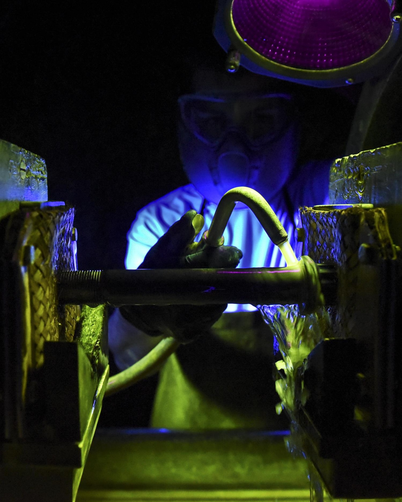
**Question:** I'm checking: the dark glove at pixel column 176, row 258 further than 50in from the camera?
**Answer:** no

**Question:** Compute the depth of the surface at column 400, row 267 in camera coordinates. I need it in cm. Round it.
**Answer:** Its depth is about 65cm.

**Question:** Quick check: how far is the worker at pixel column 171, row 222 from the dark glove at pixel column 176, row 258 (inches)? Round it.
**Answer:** Roughly 10in in a straight line.

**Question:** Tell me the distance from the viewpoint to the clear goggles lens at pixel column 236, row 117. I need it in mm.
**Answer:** 975mm from the camera.

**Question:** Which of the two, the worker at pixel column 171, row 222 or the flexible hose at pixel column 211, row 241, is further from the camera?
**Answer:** The worker, by depth.

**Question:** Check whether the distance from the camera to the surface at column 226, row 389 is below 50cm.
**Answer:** no

